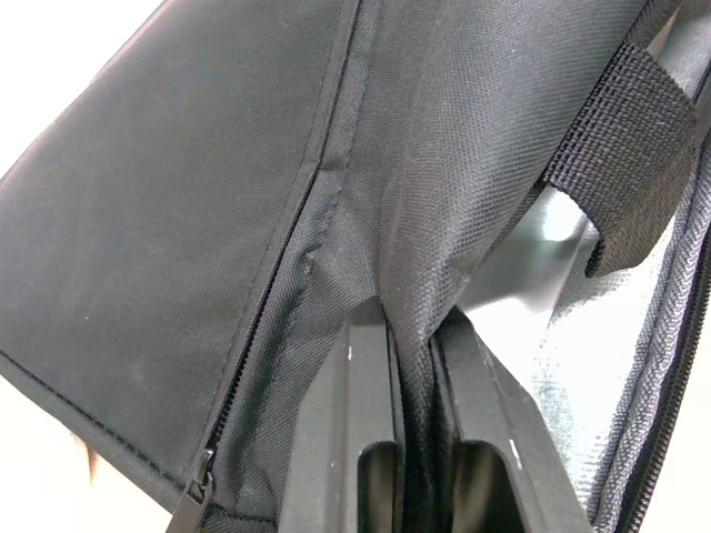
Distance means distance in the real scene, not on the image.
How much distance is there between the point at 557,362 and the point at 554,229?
35 millimetres

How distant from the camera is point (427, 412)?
0.229ft

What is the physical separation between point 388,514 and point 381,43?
11.3 cm

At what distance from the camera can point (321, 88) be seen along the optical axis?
13.4cm

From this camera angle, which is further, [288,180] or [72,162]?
[72,162]

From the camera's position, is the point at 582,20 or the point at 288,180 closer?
the point at 582,20

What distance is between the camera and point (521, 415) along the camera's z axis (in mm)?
63

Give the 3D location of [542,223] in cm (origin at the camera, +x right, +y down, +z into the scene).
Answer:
(5.0, -1.1, 11.7)

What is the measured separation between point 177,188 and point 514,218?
0.408 feet

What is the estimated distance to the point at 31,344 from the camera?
16.9 centimetres

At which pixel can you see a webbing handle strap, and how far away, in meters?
[628,133], 0.084 meters

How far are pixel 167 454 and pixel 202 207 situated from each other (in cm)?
7.8

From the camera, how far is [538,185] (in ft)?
0.290

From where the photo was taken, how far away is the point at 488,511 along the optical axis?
2.39 inches

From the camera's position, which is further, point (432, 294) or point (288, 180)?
point (288, 180)

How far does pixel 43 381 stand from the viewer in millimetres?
162

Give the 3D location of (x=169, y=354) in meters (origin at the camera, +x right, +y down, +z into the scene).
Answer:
(-0.056, 0.027, 0.132)

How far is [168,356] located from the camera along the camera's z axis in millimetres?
132
